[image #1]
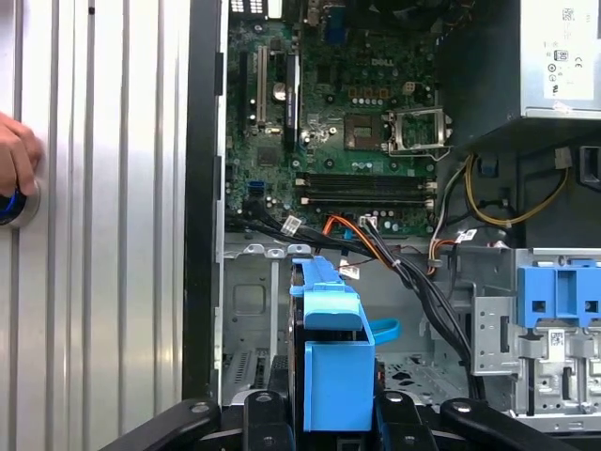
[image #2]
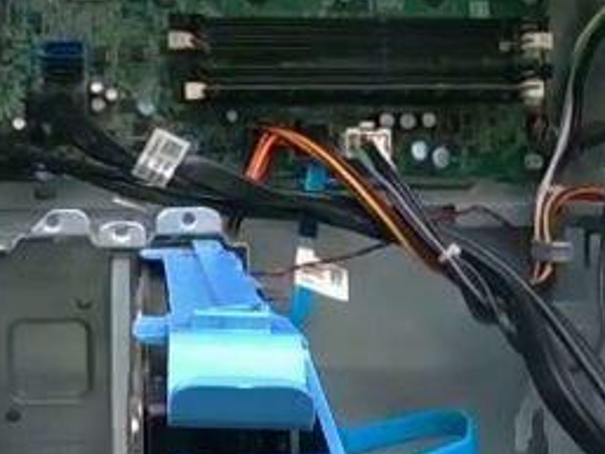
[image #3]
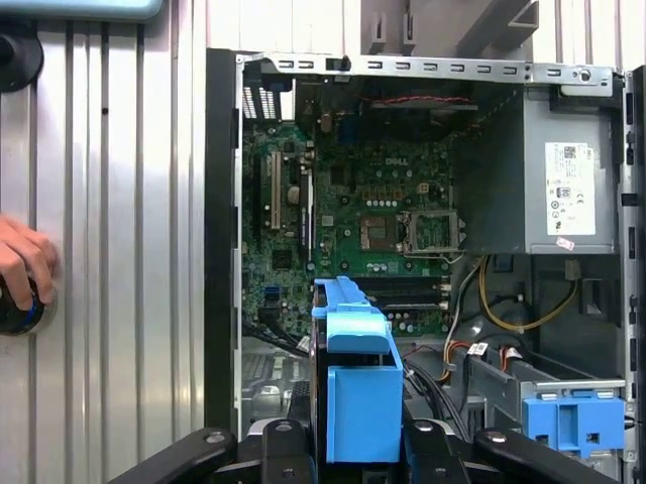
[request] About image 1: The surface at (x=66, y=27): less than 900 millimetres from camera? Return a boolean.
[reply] true
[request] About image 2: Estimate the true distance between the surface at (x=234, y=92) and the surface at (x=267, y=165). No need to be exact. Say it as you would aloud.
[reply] thirty-two millimetres
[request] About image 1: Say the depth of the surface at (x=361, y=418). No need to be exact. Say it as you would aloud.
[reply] one hundred six millimetres
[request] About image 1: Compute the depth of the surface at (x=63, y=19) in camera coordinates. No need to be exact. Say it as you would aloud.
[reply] four hundred thirty millimetres
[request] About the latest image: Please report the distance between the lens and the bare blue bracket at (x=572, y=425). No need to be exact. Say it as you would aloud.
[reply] three hundred nineteen millimetres
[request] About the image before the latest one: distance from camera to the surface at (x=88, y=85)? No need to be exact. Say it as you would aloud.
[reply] three hundred seventy-five millimetres
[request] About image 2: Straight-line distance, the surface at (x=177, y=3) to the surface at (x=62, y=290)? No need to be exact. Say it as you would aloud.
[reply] one hundred thirty-one millimetres
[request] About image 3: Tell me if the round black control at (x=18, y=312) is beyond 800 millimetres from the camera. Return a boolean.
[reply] false
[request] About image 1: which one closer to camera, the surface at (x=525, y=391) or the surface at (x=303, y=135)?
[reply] the surface at (x=525, y=391)
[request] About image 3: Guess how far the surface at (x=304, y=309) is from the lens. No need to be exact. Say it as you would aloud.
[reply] four hundred fifty millimetres
